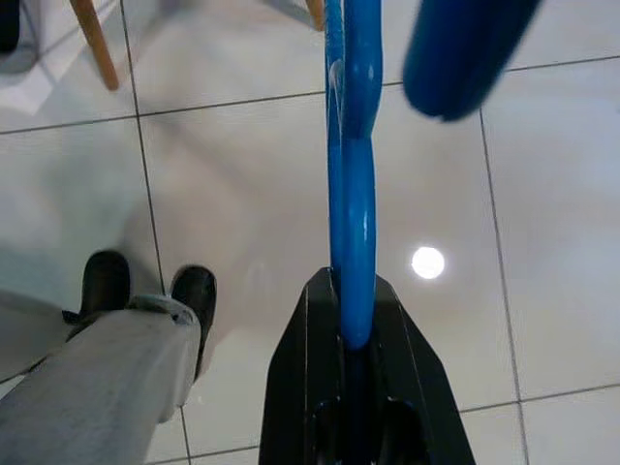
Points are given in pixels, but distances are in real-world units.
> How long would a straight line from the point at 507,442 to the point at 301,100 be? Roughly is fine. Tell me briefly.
They're about 69 cm apart.
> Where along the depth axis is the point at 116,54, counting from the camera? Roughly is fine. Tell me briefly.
Its depth is about 63 cm.
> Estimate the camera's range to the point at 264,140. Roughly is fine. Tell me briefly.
That's 64 cm.
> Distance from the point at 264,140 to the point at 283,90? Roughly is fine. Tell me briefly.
They're about 9 cm apart.
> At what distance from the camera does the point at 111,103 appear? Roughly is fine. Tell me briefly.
Maybe 63 cm.
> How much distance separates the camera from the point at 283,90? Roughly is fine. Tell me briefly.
It's 64 cm away.
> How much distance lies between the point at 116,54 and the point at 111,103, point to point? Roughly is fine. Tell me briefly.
About 8 cm.
